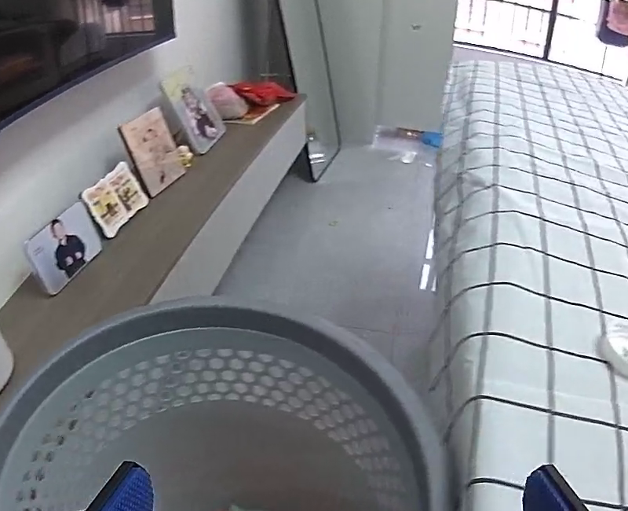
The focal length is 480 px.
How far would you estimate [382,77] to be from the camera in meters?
2.200

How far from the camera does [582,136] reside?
0.545m

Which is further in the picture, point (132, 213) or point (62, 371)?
point (132, 213)

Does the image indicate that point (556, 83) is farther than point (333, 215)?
No

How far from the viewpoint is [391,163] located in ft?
7.197

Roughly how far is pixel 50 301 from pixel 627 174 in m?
0.944

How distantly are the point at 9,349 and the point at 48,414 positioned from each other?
547 mm

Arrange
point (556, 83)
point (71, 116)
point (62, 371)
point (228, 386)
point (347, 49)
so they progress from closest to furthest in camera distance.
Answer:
point (62, 371) < point (228, 386) < point (556, 83) < point (71, 116) < point (347, 49)

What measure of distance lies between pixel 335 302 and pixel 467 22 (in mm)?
3171

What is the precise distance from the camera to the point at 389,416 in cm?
25.0

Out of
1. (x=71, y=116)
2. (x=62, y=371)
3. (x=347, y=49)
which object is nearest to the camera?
(x=62, y=371)

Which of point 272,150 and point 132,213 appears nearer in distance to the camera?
point 132,213

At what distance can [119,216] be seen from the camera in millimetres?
1018

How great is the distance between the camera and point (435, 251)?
16.47 inches

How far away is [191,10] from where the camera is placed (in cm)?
138.0

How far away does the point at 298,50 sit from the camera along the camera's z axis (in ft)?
5.955

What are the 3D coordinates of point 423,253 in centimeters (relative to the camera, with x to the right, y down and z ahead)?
(37.1, -1.1, 161.7)

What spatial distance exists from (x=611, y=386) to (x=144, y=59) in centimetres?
131.5

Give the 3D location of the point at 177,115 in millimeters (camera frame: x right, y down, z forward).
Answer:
(-375, -392, 1260)

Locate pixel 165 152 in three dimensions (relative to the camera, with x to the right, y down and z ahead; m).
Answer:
(-0.377, -0.271, 1.176)

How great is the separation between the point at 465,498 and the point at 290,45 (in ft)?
5.939

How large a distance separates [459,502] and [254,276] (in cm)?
132.5

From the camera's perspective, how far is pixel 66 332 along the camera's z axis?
75.7cm
